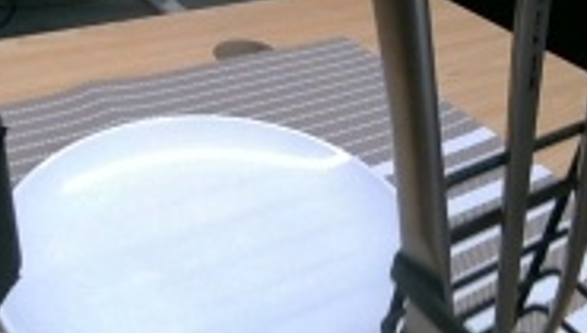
[INFO] depth reading for pixel 439,179: 6.0 in.
[INFO] closest between pixel 439,242 and pixel 350,166: Pixel 439,242.
[INFO] pixel 128,220 distance from viewpoint: 13.3 in.
[INFO] depth reading for pixel 544,90: 21.1 in.
[INFO] camera-to-pixel 230,220 distance: 13.8 in.
[INFO] depth of pixel 245,30: 21.7 in.
[INFO] line length pixel 128,220 to pixel 350,166: 4.9 in.
